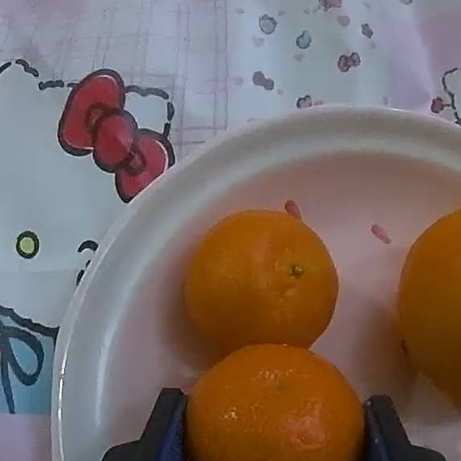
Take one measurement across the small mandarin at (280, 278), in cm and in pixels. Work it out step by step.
Real size: about 4.5 cm
Endpoints: (181, 292), (337, 271)
Apparent size = sqrt((337 - 181)^2 + (292 - 271)^2) = 157 px
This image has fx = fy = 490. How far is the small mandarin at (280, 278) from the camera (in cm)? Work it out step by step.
Distance from the camera = focal length * real size / apparent size = 490 * 4.5 / 157 = 14.0 cm
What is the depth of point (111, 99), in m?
0.167
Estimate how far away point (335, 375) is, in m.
0.113
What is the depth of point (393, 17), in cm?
19.9
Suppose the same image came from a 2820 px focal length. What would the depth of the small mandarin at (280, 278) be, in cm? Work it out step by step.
Distance from the camera = focal length * real size / apparent size = 2820 * 4.5 / 157 = 80.8 cm
